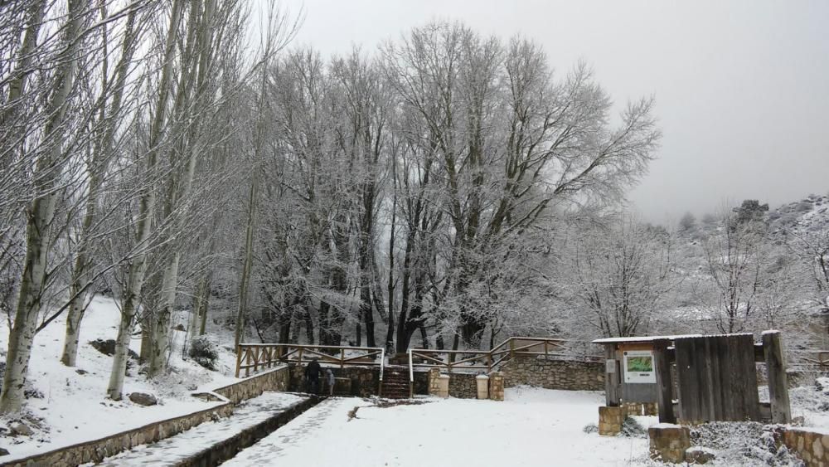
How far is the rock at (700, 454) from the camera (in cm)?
565.2
